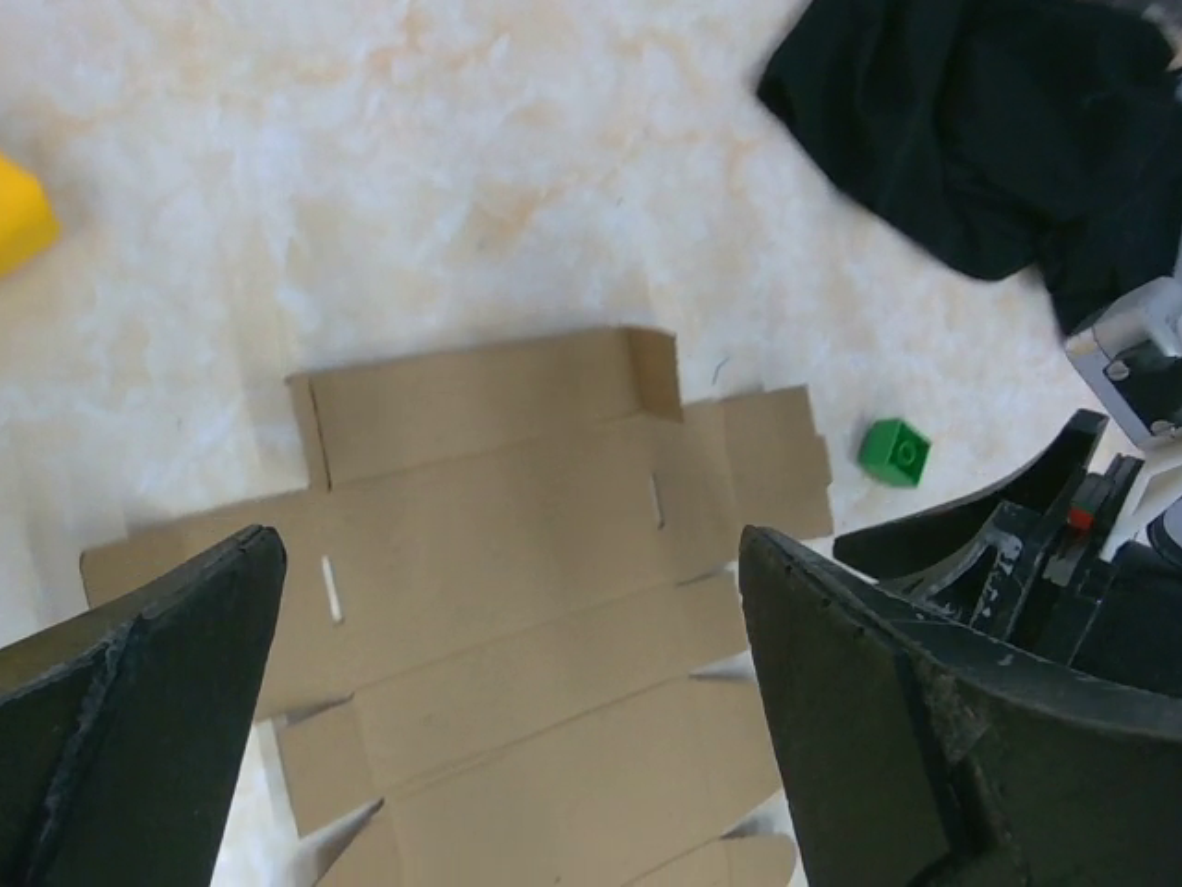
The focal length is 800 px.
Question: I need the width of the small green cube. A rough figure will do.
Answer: My estimate is 41 millimeters.

